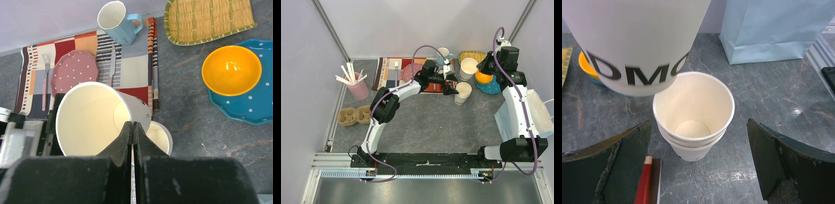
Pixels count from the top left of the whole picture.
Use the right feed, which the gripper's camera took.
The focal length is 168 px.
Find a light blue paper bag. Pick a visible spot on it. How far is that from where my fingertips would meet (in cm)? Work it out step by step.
Where the fingertips would meet: pixel (699, 123), depth ≈ 14.9 cm
Light blue paper bag: pixel (775, 29), depth ≈ 35.4 cm
Forward = object depth - fingertip depth = 35.4 - 14.9 = 20.5 cm
Right of the fingertips ≈ 16.1 cm
Down from the fingertips ≈ -17.4 cm
Distance = sqrt(forward^2 + right^2 + down^2) = sqrt(20.5^2 + 16.1^2 + (-17.4)^2) = 31.3 cm
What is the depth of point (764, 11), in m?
0.311
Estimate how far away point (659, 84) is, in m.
0.109
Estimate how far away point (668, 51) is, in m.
0.087
